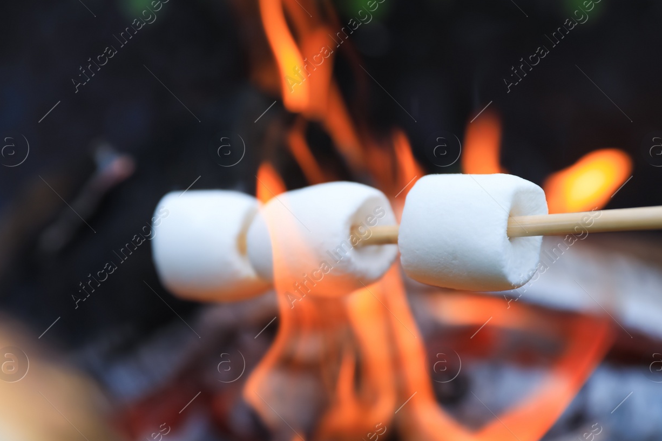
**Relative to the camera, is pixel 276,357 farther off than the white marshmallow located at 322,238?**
Yes.

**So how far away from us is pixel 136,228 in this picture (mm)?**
Approximately 338 mm.

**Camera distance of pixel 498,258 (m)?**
Approximately 0.213 m.

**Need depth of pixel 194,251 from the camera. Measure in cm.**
Approximately 25.4 cm.

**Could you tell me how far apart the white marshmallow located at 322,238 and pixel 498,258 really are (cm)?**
Approximately 4.3 cm.

